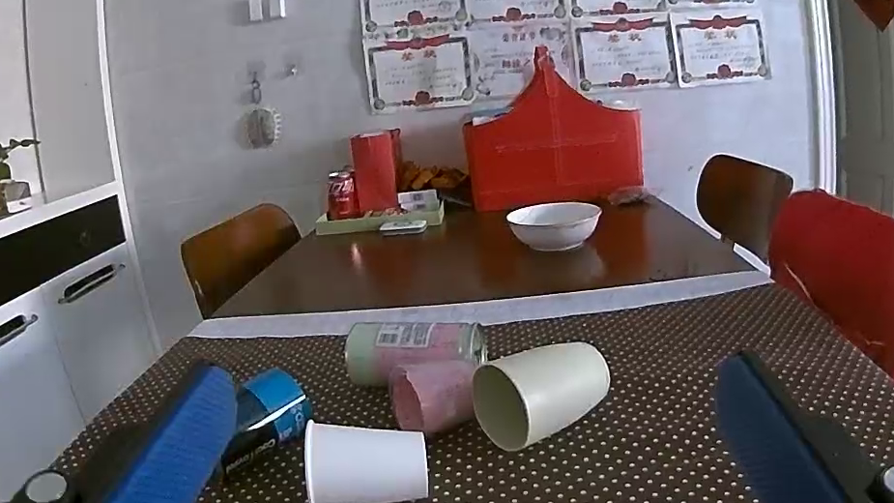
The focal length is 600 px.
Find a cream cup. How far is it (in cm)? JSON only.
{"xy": [538, 394], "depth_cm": 44.8}
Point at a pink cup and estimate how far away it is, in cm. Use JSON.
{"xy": [431, 394], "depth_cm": 48.5}
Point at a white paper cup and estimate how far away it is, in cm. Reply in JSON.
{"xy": [363, 464], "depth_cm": 38.7}
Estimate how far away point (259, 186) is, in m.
1.604
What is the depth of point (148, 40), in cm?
153.4
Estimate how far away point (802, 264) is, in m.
0.854
